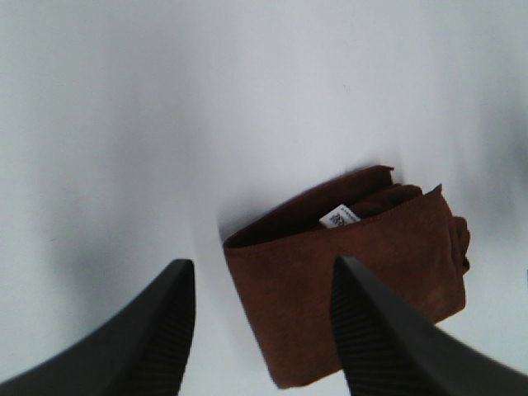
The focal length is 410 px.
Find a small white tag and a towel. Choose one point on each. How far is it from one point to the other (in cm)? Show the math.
Small white tag: at (336, 217), depth ≈ 30.7 cm
Towel: at (295, 285), depth ≈ 25.1 cm
Gap in the image plane ≈ 5.1 cm
Depth gap = 30.7 − 25.1 = 5.6 cm
Distance = √(gap in the image plane² + depth gap²) = √(5.1² + 5.6²) = 7.6 cm
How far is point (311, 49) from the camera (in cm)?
32.2
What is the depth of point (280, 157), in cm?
30.6
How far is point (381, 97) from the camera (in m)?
0.343
